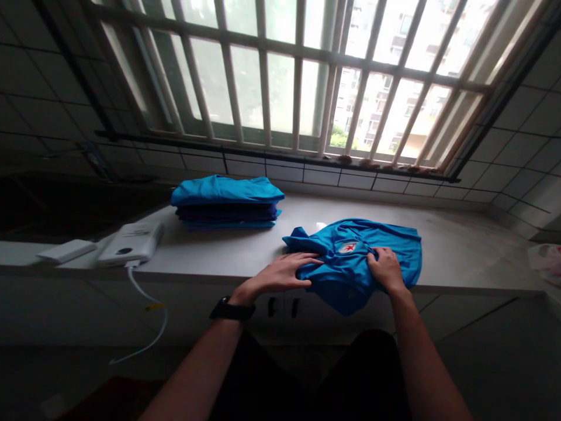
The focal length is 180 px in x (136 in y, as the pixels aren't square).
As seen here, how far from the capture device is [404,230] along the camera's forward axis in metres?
0.511

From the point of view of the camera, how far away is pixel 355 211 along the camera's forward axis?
73.1cm

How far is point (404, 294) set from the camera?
0.917ft

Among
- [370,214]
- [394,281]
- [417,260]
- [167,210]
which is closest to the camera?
[394,281]

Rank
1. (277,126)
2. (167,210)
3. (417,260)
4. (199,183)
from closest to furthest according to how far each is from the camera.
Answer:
(417,260) < (199,183) < (167,210) < (277,126)

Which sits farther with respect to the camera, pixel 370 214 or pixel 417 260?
pixel 370 214

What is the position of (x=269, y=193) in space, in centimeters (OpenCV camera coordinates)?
(-2.4, -6.1, 53.6)

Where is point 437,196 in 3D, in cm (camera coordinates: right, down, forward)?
(71.6, -9.1, 68.9)

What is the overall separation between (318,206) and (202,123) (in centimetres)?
55.6

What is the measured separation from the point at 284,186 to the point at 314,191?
0.134 m

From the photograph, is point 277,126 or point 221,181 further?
point 277,126

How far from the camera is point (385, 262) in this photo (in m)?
0.340

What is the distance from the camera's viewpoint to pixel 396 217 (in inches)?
24.70

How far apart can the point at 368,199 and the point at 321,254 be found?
1.695ft

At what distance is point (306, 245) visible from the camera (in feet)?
1.442

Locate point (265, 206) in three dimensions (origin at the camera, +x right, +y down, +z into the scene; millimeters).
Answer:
(-37, -15, 547)

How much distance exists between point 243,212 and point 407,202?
0.707 metres

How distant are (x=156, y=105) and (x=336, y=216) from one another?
76.8 centimetres

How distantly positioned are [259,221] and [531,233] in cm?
98.8

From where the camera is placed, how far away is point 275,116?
746 mm

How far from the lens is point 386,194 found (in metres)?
0.739

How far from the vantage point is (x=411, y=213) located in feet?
2.127

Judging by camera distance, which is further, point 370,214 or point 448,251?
point 370,214
